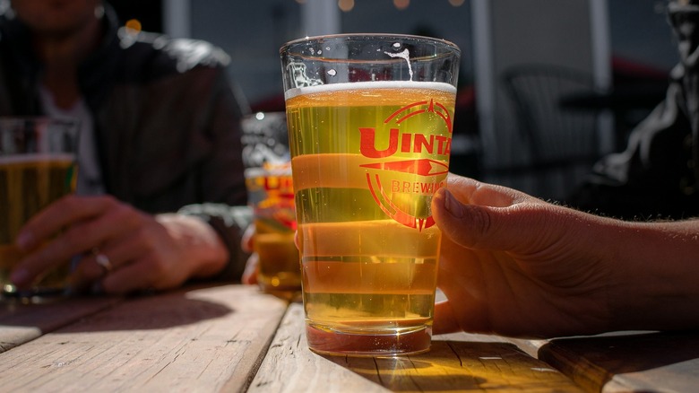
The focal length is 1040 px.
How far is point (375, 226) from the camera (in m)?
0.502
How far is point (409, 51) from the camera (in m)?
0.507
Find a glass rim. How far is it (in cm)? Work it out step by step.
Position in the image: (368, 37)
Edge pixels: (286, 42), (460, 49)
Apparent size = sqrt((460 - 286)^2 + (49 - 42)^2) = 174 px
Real size ≈ 8.7 cm
Distance from the camera = focal length * real size / apparent size = 1040 * 8.7 / 174 = 52.0 cm
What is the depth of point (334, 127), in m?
0.503
